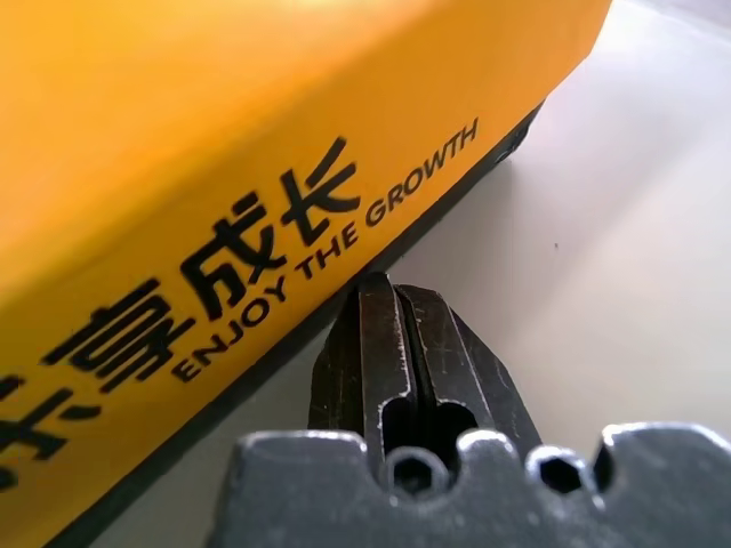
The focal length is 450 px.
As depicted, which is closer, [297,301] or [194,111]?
[194,111]

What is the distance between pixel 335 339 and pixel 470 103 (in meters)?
0.047

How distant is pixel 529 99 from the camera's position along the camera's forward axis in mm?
94

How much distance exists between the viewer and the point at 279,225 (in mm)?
62

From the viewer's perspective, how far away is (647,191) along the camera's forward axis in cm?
12.6

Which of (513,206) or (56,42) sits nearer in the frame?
(56,42)

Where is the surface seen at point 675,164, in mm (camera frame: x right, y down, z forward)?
(93, -32, 131)

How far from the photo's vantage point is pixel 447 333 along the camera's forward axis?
73 mm

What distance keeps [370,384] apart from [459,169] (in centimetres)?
4.8

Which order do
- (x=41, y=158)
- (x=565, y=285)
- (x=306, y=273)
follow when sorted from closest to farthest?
(x=41, y=158) < (x=306, y=273) < (x=565, y=285)

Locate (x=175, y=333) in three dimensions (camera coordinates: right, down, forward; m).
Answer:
(-0.025, 0.008, 0.061)

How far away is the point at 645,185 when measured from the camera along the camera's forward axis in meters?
0.127

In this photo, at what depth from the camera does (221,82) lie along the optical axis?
0.055m

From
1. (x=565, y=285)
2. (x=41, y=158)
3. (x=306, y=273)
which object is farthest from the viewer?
(x=565, y=285)

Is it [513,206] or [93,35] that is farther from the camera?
[513,206]

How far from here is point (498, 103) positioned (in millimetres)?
85

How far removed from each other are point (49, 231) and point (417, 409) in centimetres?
5.0

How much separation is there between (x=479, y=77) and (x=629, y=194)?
7.7 cm

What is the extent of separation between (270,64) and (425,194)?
0.039m

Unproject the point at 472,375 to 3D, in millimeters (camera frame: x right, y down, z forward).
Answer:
(16, 15, 65)

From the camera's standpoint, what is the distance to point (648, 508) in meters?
0.046

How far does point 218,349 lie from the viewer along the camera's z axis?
0.226 feet
